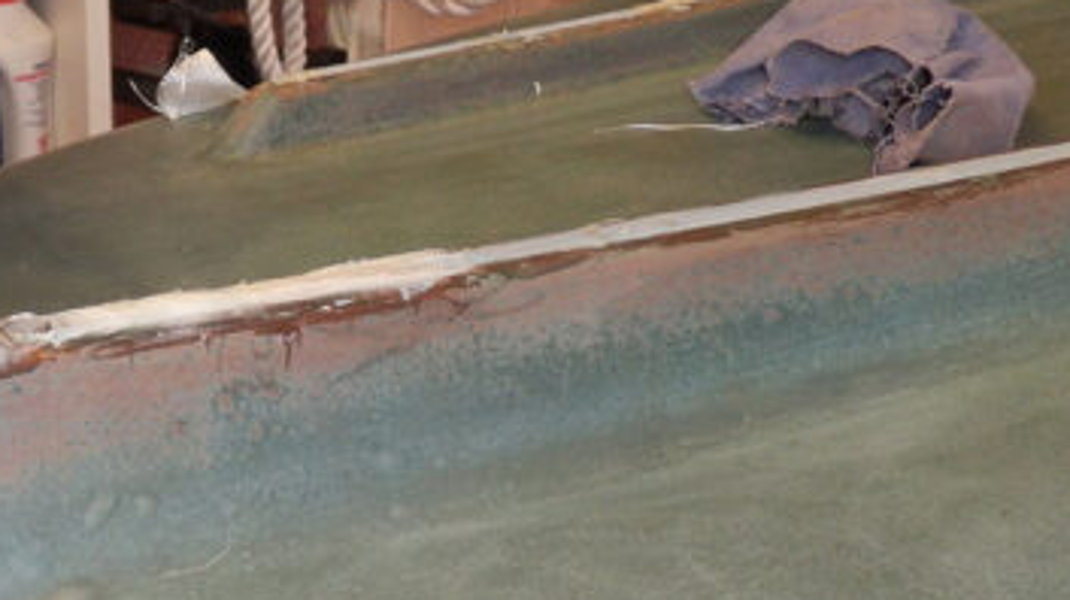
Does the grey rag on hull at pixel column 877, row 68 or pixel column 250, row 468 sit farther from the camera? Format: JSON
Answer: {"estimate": "grey rag on hull at pixel column 877, row 68"}
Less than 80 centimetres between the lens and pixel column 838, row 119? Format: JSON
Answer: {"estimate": false}
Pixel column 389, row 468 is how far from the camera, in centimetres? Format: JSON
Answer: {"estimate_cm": 93.6}
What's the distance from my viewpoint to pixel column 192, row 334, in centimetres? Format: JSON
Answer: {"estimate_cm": 91.4}
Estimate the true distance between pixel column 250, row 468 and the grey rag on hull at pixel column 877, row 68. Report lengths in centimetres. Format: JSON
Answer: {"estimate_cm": 37.4}
